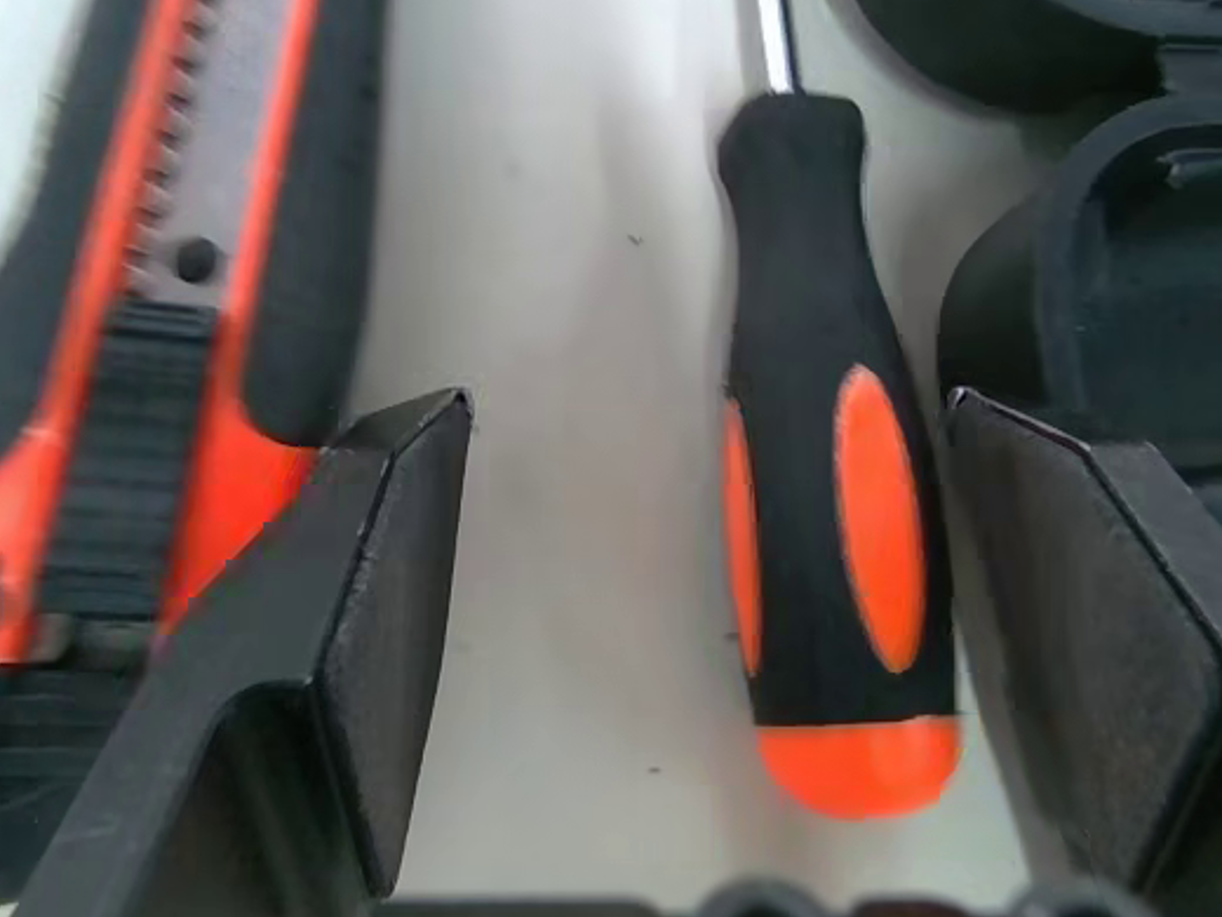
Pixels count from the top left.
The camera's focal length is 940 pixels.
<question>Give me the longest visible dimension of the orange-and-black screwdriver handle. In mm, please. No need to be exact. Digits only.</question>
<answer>88</answer>
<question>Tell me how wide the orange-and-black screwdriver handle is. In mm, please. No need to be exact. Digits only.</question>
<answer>24</answer>
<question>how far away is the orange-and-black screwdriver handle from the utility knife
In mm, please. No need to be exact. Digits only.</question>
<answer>78</answer>
